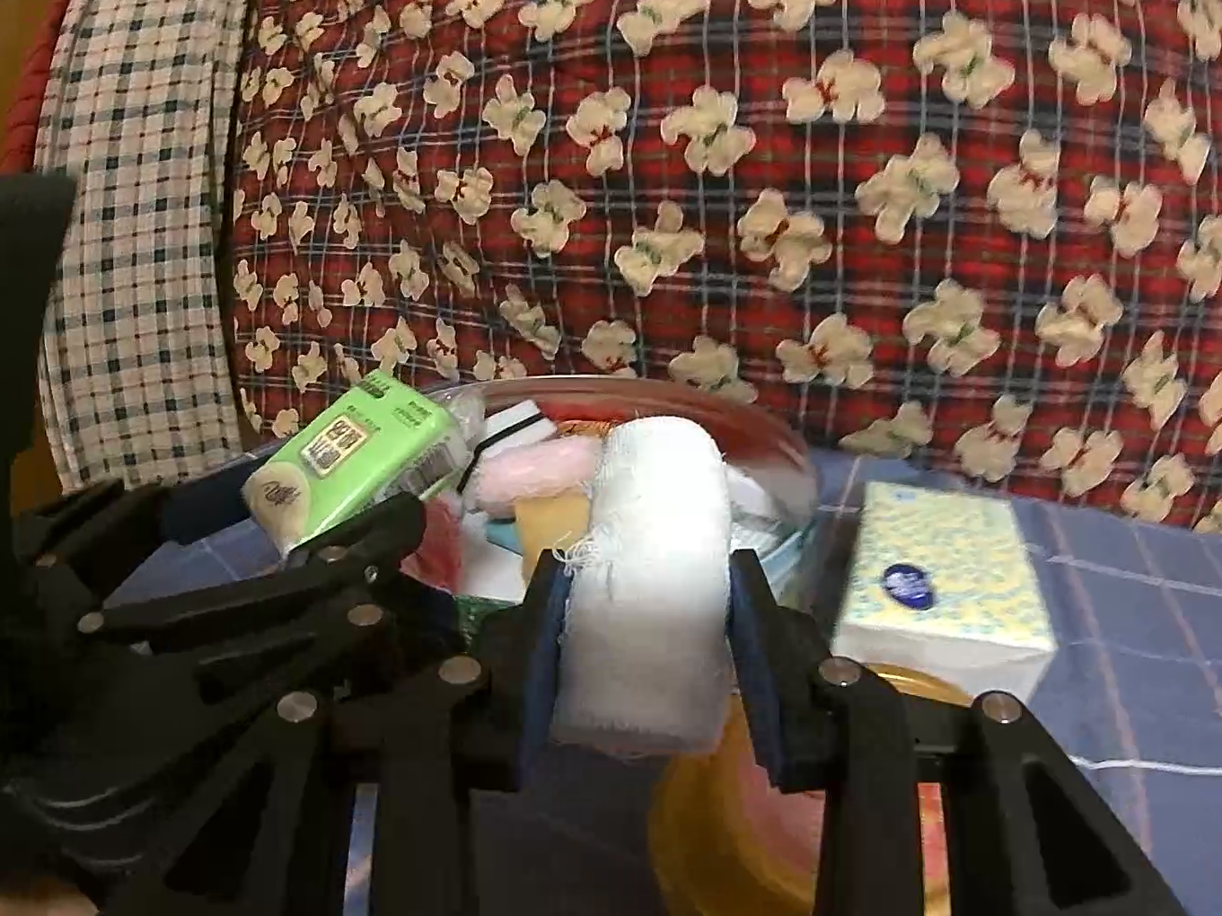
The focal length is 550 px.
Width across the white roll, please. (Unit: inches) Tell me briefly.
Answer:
It's about 1.2 in across.
